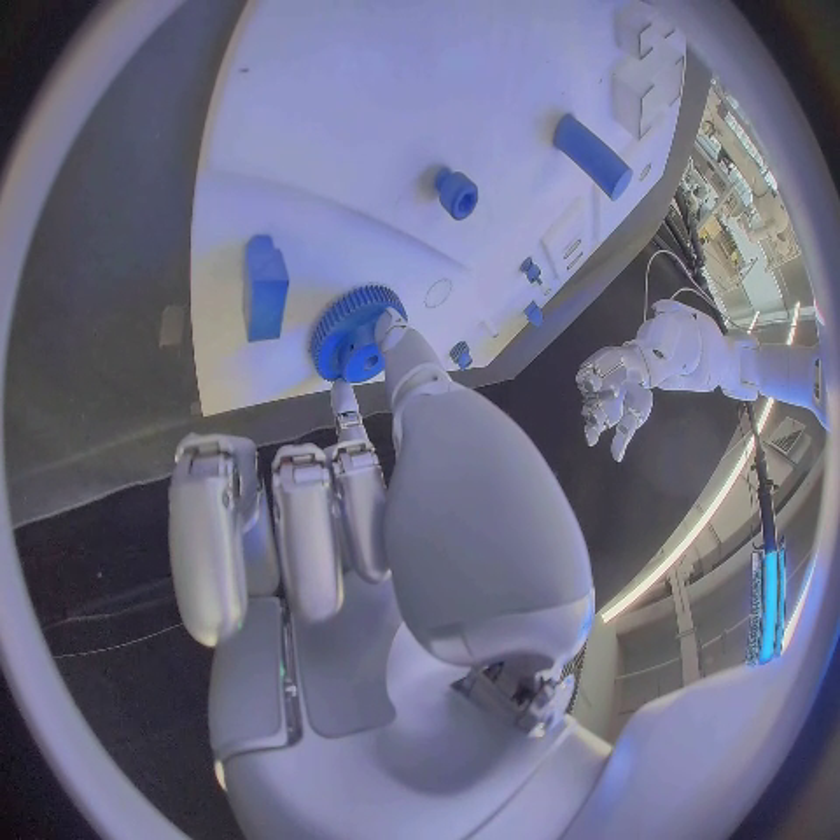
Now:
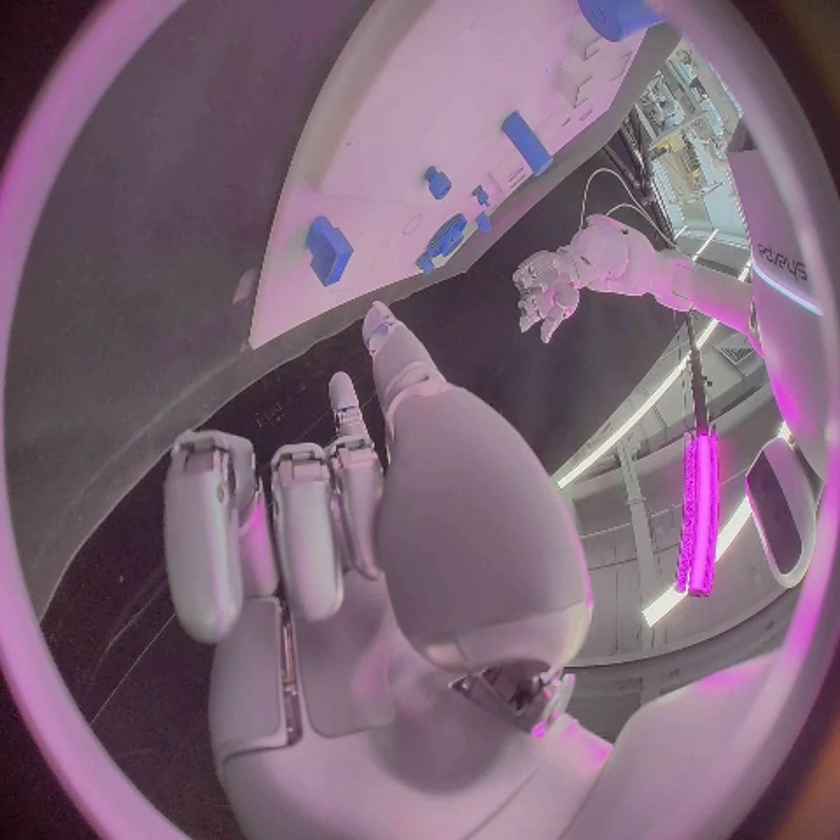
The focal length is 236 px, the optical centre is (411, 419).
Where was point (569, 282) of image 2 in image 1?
[639, 382]
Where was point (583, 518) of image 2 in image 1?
[627, 655]
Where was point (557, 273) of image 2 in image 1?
[625, 373]
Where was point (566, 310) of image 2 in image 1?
[639, 417]
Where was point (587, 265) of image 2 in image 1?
[660, 359]
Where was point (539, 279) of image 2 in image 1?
[608, 379]
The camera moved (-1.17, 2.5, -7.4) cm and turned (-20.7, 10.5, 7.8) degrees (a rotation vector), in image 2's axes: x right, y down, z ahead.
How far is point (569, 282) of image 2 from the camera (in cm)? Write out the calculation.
In image 1: (639, 382)
Lens distortion: too large to triangulate
Depth by eye ≈ 32.9 cm
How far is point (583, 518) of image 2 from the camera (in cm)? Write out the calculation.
In image 1: (627, 655)
Lens distortion: too large to triangulate
Depth by eye ≈ 226.4 cm
